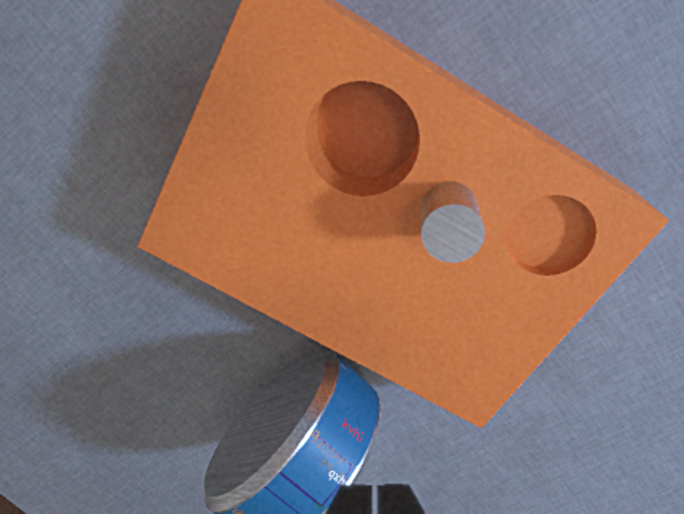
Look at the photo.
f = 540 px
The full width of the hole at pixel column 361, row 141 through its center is 1.6 inches.
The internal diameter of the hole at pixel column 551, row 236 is 1.3 inches.
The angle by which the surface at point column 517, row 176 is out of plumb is 90 deg.
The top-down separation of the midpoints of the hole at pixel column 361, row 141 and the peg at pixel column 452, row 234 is 1.6 inches.
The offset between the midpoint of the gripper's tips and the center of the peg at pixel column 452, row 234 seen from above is 0.9 inches.
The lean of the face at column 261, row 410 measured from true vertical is 0 deg.
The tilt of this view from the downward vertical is 26 deg.
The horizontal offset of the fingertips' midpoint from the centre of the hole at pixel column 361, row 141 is 1.5 inches.
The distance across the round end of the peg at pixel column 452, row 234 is 0.8 inches.
